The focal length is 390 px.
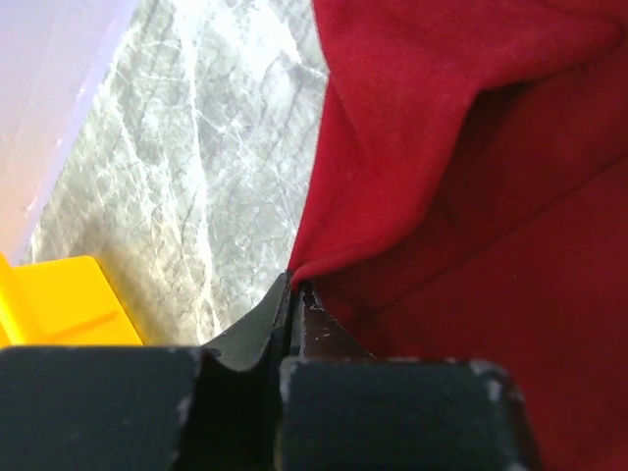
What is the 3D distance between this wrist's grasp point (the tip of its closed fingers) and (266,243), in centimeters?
3.0

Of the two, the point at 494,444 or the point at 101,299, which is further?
the point at 101,299

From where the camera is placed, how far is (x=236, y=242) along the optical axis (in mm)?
180

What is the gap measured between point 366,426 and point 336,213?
11.3 cm

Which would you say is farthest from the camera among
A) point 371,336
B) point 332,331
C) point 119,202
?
point 119,202

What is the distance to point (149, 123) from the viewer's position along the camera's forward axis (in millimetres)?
198

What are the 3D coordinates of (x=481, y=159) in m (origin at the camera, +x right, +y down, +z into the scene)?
(0.050, -0.023, 0.113)

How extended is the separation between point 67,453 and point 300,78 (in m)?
0.14

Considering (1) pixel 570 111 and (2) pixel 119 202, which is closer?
(1) pixel 570 111

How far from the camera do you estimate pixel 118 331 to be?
228 millimetres

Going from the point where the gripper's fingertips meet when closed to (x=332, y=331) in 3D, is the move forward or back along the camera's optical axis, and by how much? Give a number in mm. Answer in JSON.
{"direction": "back", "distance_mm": 58}

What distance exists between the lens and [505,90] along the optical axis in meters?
0.11

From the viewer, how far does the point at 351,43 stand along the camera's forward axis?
0.398ft

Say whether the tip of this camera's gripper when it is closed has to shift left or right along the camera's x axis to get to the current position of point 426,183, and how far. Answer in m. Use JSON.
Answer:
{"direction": "right", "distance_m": 0.040}

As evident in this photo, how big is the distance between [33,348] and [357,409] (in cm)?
2.9

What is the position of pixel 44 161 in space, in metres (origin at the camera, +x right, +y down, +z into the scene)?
(-0.180, -0.052, 0.256)

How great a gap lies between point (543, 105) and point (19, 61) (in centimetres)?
23.3

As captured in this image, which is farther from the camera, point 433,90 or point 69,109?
point 69,109

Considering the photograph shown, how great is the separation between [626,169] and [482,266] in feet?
0.15

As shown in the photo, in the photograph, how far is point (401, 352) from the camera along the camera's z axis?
5.53 inches

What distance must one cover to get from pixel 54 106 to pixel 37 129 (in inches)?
0.81

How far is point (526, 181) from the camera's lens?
109mm

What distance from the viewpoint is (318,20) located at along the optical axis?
0.422ft

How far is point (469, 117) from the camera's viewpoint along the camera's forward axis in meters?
0.11

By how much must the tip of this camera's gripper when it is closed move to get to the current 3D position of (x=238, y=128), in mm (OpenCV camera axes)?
(-26, -65, 17)

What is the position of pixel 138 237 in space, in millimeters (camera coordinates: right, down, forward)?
(-101, 0, 223)

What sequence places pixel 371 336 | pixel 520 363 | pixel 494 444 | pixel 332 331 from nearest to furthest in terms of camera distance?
pixel 494 444 < pixel 332 331 < pixel 520 363 < pixel 371 336
